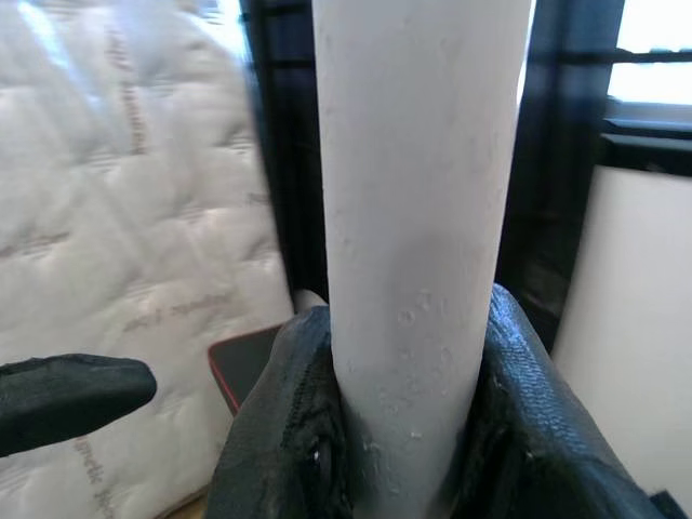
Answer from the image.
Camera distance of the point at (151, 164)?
67.8 centimeters

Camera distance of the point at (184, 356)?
80.2 centimeters

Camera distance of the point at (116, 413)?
16.6 centimeters

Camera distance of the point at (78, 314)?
65.6 centimeters

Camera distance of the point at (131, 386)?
16.6 centimeters

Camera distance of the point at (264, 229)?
85.5 centimeters

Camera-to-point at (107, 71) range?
60.8 centimeters

